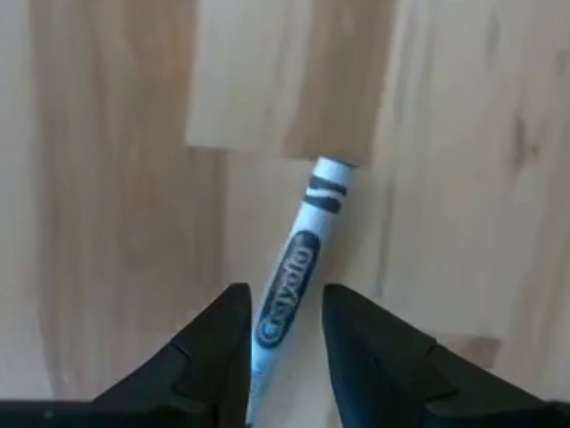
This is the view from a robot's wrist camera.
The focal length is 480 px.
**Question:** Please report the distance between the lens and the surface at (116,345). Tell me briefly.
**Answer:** 4.4 inches, roughly.

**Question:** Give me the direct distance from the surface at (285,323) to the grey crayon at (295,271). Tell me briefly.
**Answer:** Estimated: 0.5 inches.

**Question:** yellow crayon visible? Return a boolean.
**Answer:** False

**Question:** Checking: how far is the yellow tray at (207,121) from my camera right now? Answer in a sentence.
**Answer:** I don't see any yellow tray in this image.

